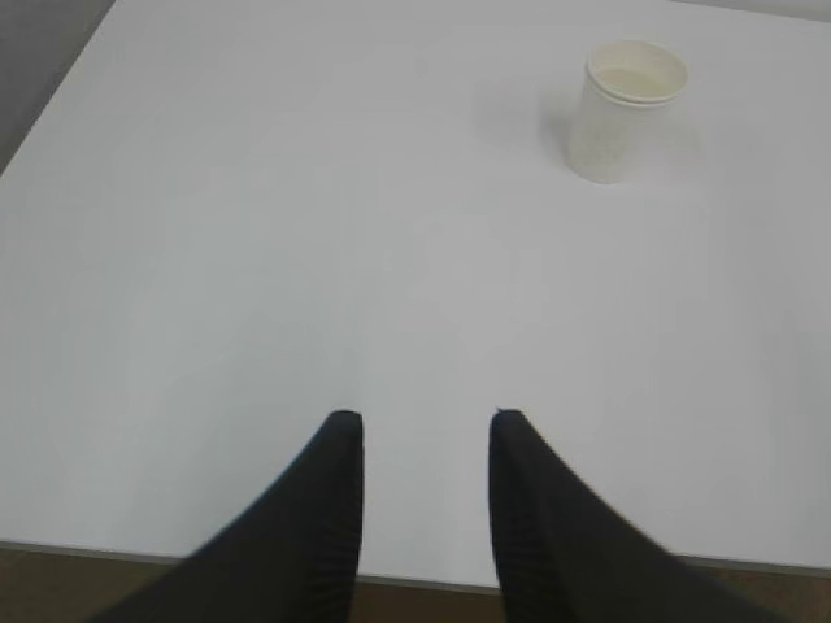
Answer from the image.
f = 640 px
- Not the length, the width: how wide is the cup?
Options: 5.8 centimeters | 9.8 centimeters
- 5.8 centimeters
